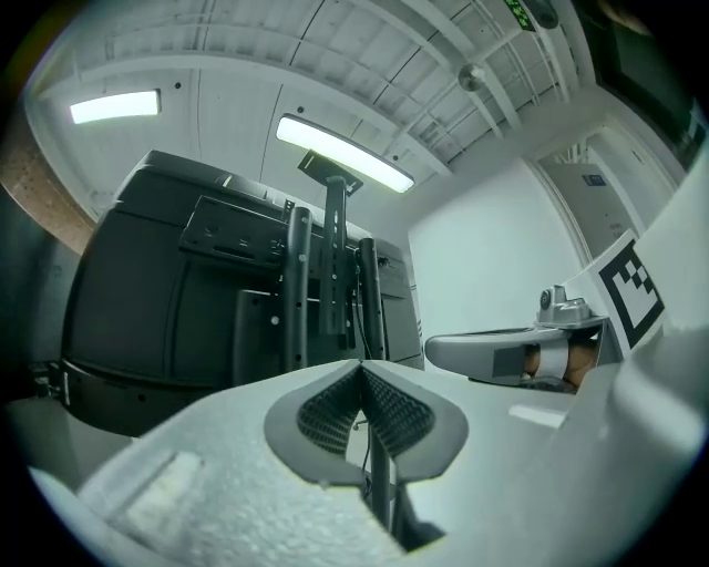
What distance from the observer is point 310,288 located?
38.2 centimetres

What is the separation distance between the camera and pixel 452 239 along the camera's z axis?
55.91 inches

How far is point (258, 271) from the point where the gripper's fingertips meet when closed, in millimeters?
292

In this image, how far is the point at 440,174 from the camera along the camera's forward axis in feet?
4.79

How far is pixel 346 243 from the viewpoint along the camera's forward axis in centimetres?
47.8

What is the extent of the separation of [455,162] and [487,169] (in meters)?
0.41

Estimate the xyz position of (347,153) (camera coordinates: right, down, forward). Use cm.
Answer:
(-7.0, -92.3, 104.9)

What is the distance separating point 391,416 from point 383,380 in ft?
0.07

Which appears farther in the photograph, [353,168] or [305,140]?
[353,168]

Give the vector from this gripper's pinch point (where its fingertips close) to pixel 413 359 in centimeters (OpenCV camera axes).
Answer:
(22.5, 27.4, 52.0)

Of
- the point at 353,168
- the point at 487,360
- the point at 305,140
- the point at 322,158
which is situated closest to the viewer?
the point at 487,360

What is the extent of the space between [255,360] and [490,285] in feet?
4.81

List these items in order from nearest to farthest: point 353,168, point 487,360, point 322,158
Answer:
point 487,360
point 322,158
point 353,168

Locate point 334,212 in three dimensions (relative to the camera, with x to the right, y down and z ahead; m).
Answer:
(-0.068, -0.202, 0.476)

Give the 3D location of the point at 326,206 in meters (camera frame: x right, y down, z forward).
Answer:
(-0.090, -0.215, 0.463)

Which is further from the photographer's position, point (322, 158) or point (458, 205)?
point (458, 205)

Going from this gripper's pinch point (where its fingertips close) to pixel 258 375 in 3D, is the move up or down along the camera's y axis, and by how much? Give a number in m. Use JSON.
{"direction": "down", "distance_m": 0.135}

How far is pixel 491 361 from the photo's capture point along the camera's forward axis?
86 millimetres

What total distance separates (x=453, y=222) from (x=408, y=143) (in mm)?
823

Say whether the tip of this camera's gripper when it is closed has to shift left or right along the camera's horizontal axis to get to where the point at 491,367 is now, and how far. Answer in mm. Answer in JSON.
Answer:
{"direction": "right", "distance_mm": 80}

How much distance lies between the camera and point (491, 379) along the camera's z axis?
8.3cm

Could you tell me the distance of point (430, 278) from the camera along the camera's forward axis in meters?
1.58

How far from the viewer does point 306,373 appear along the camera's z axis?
8.4cm

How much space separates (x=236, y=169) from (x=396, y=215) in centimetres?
207.2

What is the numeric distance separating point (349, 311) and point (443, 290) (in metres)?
1.28

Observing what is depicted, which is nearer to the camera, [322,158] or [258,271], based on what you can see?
[258,271]

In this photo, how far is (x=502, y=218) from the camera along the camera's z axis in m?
1.03
